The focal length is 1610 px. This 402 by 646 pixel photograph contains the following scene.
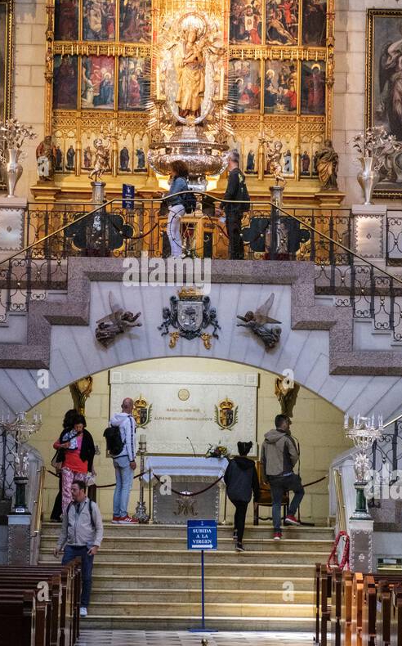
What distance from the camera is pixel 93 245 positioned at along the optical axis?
22404 millimetres

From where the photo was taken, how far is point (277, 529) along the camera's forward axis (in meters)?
20.6

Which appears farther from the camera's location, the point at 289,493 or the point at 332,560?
the point at 289,493

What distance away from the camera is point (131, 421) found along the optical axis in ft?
68.0

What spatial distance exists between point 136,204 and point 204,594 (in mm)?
6935

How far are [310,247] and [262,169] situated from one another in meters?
2.49

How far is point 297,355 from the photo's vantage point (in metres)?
21.4

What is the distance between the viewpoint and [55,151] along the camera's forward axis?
25500 mm

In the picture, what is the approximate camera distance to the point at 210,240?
74.0 ft

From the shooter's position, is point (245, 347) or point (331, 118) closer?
point (245, 347)

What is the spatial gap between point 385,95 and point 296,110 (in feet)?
4.91

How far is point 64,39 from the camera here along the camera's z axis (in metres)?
26.0

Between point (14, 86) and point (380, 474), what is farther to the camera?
point (14, 86)

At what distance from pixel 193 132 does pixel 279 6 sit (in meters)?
2.80

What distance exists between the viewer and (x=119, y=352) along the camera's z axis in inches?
837

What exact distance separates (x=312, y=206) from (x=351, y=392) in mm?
5234

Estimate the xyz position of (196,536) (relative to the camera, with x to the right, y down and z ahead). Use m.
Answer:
(-0.04, 2.12, 16.01)

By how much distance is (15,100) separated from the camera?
85.2 ft

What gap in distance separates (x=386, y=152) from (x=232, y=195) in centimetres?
394

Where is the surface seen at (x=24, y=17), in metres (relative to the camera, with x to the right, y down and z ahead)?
(-2.87, -4.96, 26.08)

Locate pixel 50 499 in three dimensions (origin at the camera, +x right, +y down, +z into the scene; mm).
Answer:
(-2343, 2736, 25007)
